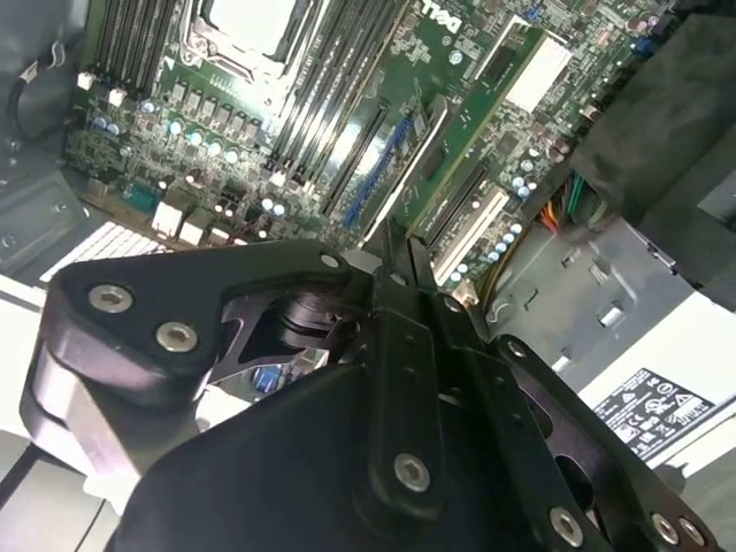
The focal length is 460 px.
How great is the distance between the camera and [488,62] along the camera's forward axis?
0.919 feet

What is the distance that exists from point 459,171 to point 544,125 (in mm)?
63

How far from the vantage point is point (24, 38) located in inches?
9.67

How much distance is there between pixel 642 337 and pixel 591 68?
174 mm

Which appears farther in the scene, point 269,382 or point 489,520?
point 269,382

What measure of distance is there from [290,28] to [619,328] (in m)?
0.252

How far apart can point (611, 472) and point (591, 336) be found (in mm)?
163

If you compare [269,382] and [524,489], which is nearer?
[524,489]

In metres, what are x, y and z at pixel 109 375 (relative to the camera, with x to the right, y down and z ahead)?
(-0.039, 0.016, 0.069)

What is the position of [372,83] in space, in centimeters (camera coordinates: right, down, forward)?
(0.4, -12.2, 29.3)

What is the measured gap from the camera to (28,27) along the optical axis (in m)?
0.245

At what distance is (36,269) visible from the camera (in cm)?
25.2

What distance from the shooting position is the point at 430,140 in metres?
0.244

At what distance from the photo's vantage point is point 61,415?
76 millimetres

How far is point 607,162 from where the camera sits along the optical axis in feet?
0.819

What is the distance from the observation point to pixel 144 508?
5.2 centimetres

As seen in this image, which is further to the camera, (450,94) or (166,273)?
(450,94)

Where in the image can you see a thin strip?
(416, 171)
